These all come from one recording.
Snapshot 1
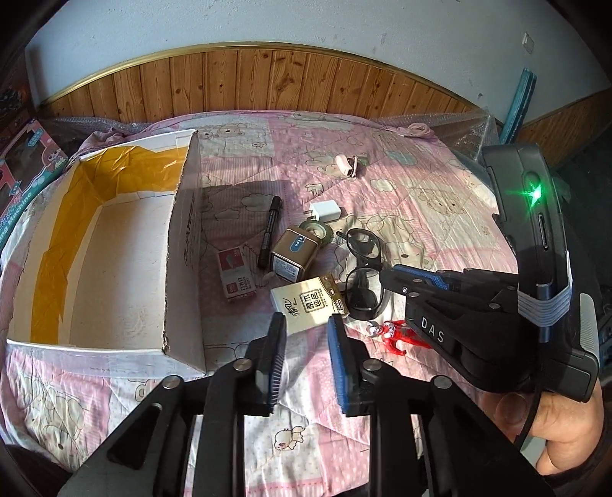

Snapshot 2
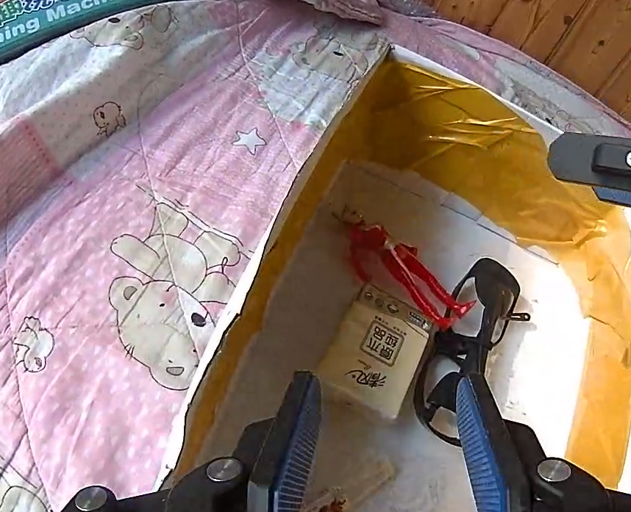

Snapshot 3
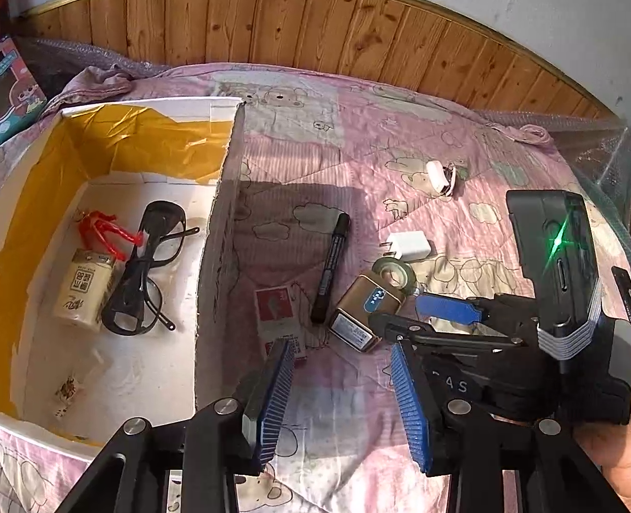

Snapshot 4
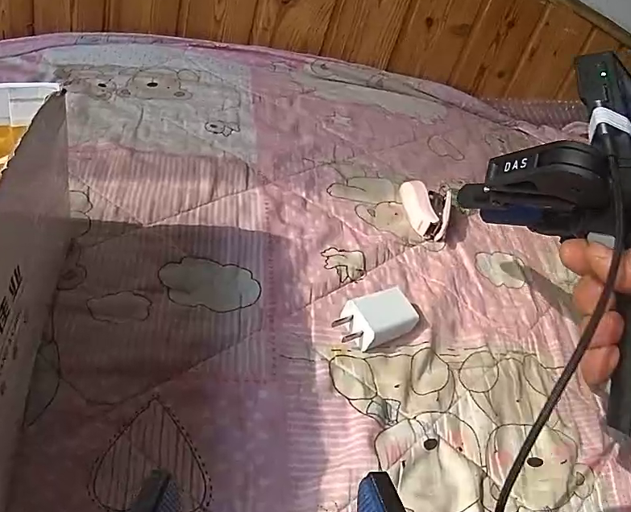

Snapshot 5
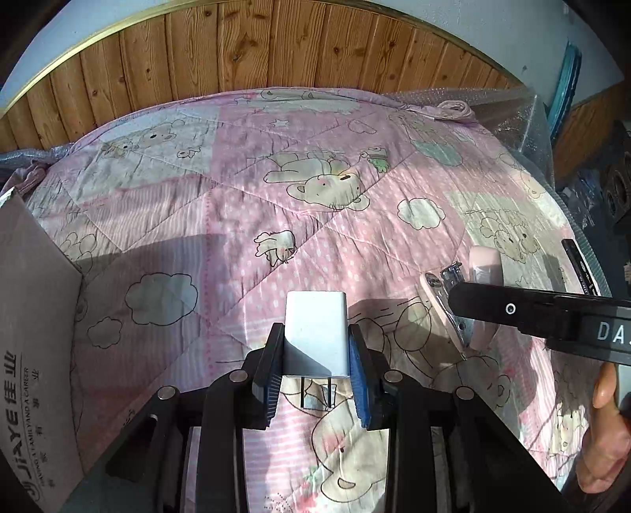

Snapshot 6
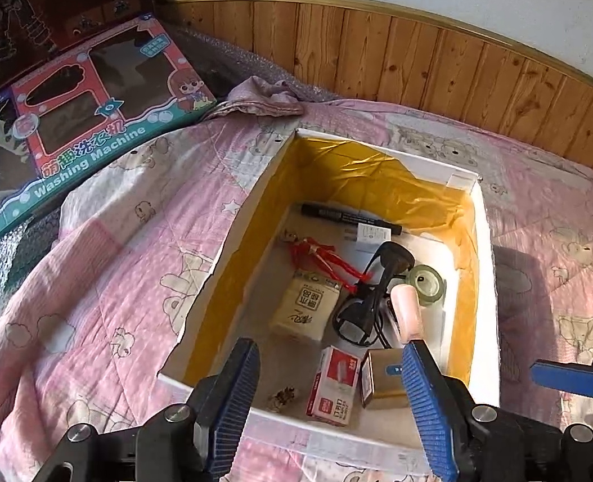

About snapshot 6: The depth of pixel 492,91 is 22.8 inches.
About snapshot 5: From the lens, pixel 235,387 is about 2.8 inches away.
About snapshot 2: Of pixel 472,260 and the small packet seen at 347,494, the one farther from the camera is pixel 472,260.
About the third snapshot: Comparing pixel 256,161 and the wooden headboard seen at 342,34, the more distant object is the wooden headboard seen at 342,34.
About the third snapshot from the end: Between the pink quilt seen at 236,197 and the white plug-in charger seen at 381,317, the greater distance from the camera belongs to the pink quilt.
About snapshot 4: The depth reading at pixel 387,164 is 19.6 inches.
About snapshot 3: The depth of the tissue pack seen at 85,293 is 9.2 inches.
